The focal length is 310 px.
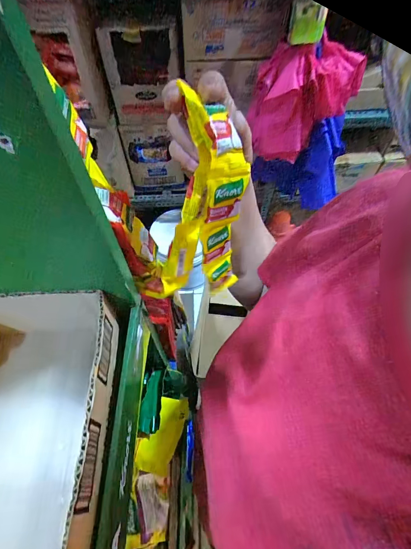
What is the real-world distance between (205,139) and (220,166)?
0.83 inches

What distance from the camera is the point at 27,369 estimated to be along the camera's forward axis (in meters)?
0.293

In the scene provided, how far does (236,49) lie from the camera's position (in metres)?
0.866

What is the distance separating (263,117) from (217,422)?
2.639ft

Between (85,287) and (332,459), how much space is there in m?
0.222

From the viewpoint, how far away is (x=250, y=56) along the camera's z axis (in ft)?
2.878

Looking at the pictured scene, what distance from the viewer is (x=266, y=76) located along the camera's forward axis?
0.799 m

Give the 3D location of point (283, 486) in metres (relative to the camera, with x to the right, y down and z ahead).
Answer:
(0.054, 0.147, 0.214)

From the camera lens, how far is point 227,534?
23.7 centimetres

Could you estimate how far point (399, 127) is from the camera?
1038mm

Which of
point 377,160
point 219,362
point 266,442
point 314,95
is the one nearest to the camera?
point 266,442

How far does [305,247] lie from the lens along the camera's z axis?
0.291 m

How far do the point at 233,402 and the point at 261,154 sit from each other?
833 millimetres

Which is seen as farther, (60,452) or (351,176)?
(351,176)

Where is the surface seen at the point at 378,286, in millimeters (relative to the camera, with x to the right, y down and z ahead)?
(127, 9, 227)

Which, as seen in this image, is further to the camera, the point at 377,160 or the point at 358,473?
the point at 377,160

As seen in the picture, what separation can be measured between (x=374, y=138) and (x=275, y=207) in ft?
1.318

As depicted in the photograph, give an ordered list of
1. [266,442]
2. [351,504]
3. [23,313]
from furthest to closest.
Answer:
[23,313]
[266,442]
[351,504]

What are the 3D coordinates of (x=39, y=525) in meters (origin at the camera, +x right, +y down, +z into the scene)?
(-0.120, 0.183, 0.224)

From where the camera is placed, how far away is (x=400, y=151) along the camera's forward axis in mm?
1128

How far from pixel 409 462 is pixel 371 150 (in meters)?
1.171

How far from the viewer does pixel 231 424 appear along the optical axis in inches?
10.42

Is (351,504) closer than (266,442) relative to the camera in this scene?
Yes
